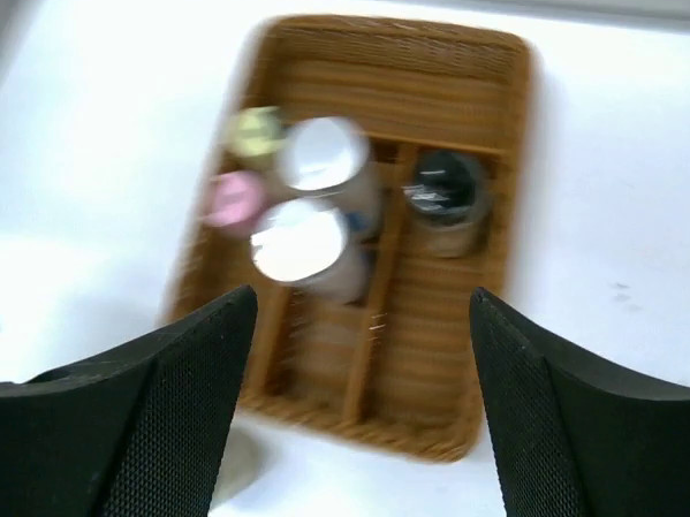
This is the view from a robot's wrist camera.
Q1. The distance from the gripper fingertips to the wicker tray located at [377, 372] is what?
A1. 293 millimeters

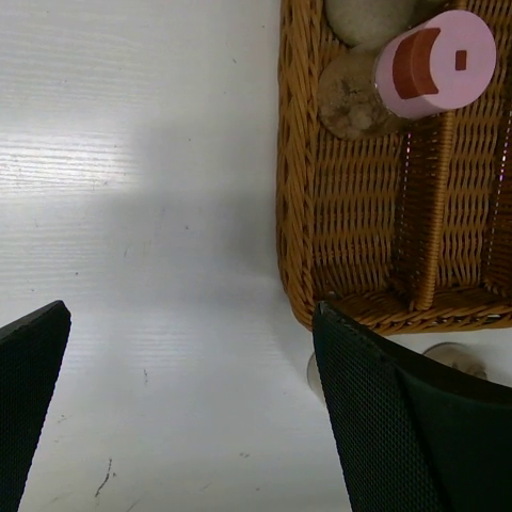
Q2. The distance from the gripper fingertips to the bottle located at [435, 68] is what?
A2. 174 millimeters

